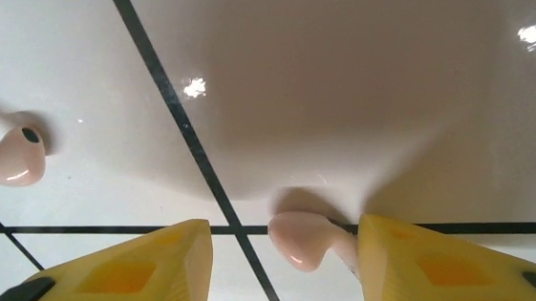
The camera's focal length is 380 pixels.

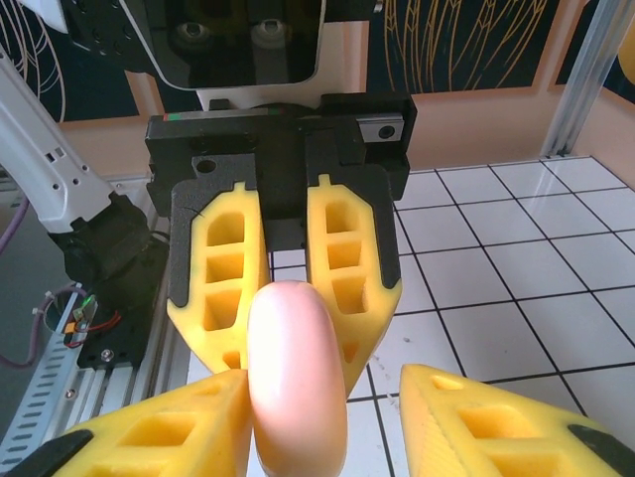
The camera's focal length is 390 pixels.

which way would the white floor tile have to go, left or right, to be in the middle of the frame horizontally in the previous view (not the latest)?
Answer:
Right.
